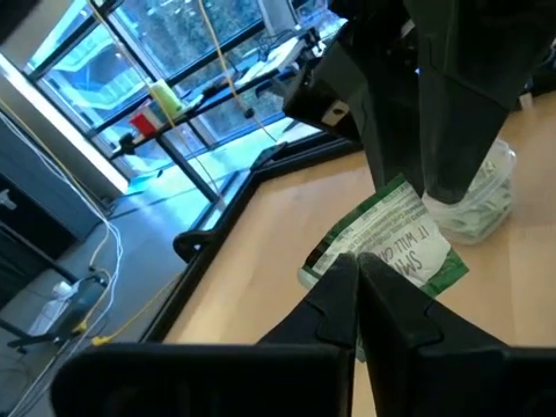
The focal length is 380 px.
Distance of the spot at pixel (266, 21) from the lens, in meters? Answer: Approx. 2.777 m
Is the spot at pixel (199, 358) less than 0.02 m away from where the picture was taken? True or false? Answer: False
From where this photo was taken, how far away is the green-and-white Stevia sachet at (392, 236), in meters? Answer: Approx. 0.115 m
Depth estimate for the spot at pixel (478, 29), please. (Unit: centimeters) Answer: Approx. 11.7 cm
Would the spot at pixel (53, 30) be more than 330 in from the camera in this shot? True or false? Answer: False
